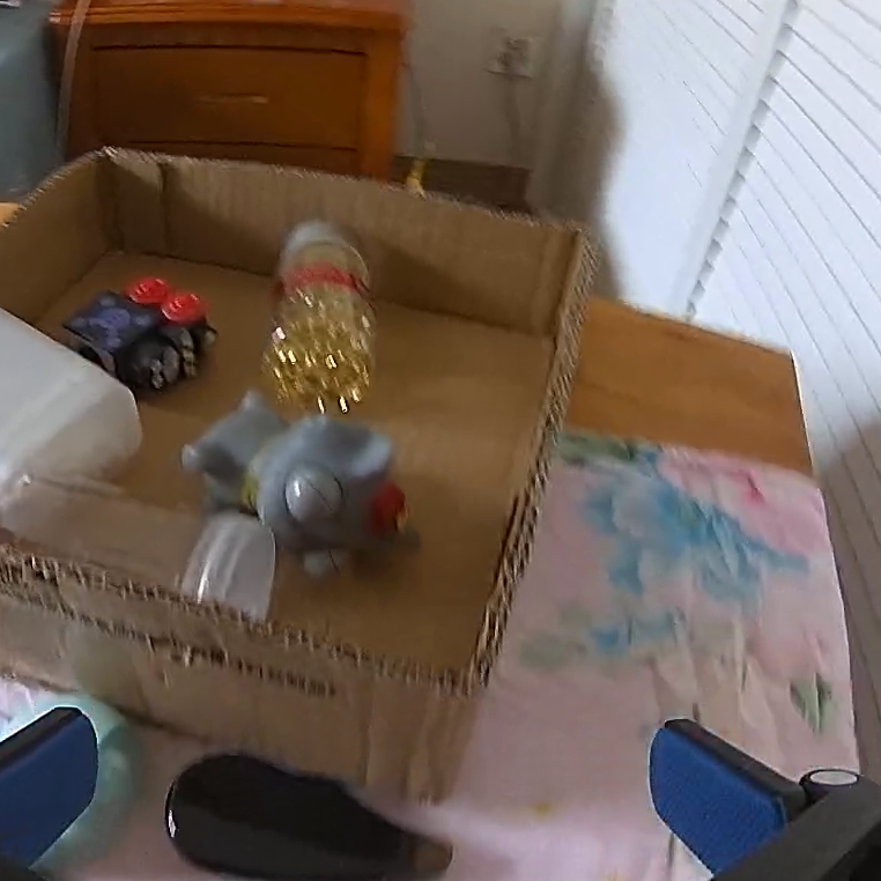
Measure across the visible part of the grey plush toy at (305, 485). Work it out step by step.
Real span ≈ 4.1 cm
Endpoints: (273, 534), (349, 422)
Span in pixels = √((349 - 273)² + (534 - 422)²) = 135 px
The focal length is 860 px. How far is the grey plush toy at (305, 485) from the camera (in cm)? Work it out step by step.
Depth = focal length × real span / span in pixels = 860 × 4.1 / 135 = 26.1 cm
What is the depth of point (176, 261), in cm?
42.5
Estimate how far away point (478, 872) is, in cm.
24.7
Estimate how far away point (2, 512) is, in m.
0.252
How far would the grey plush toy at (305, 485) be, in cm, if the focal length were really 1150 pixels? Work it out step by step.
Depth = focal length × real span / span in pixels = 1150 × 4.1 / 135 = 34.9 cm
